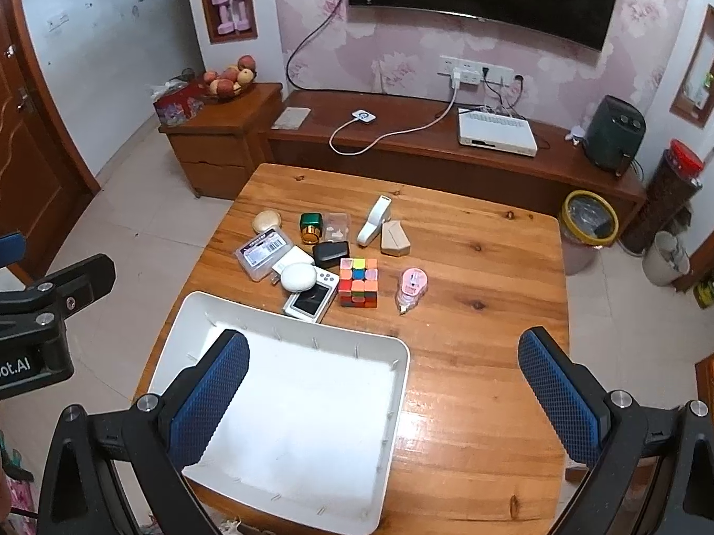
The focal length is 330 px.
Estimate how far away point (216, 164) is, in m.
1.267
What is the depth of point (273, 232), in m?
0.509
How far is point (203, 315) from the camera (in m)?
0.406
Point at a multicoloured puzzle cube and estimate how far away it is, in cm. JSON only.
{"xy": [358, 273], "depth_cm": 44.5}
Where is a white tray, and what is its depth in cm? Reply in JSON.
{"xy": [302, 445], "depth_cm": 34.1}
